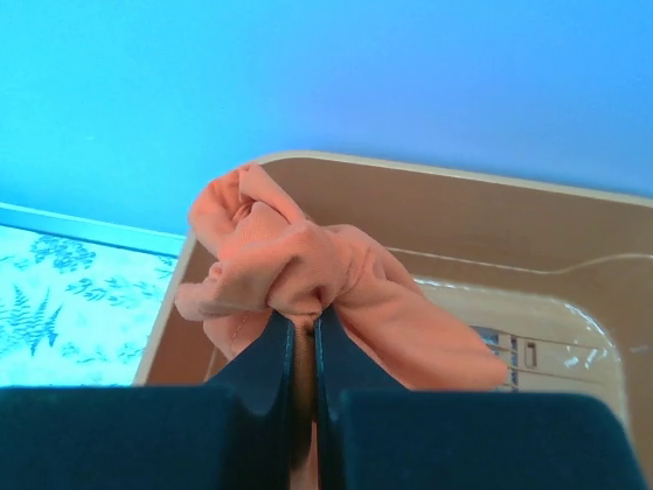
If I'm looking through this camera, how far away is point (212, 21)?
27.4 centimetres
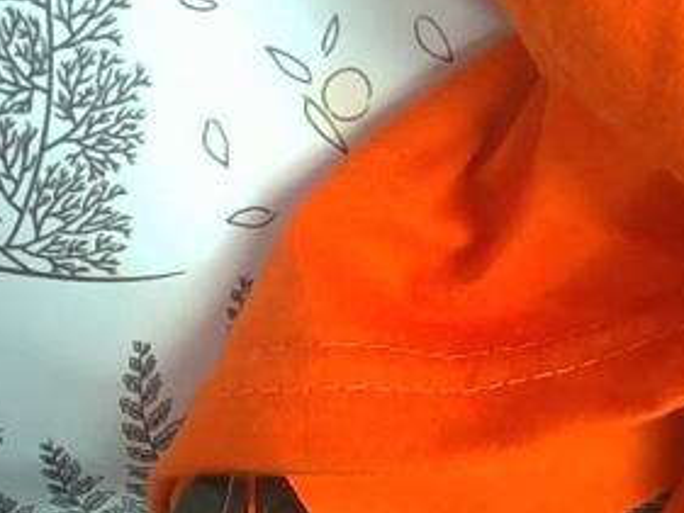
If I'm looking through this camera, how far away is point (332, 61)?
13.3 centimetres
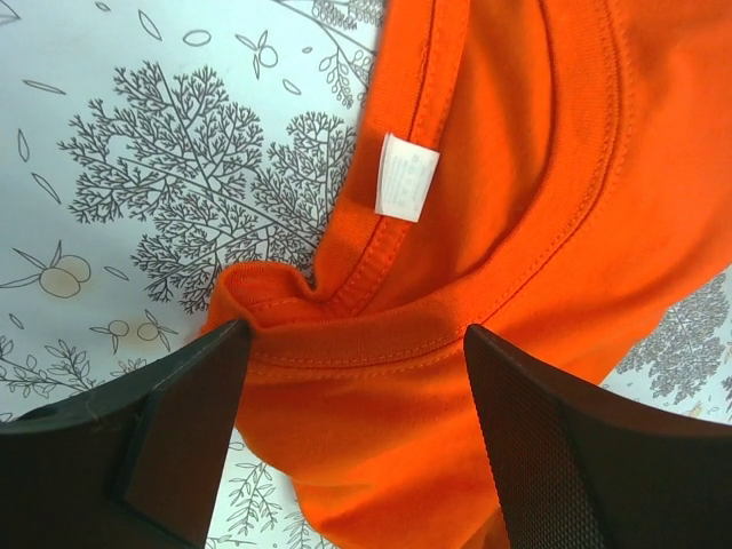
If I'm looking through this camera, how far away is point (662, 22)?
13.7 centimetres
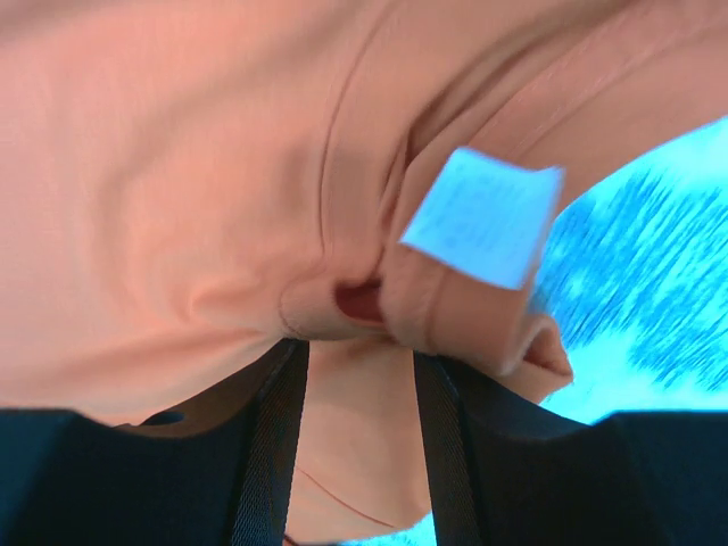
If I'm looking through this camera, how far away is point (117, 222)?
14.9 centimetres
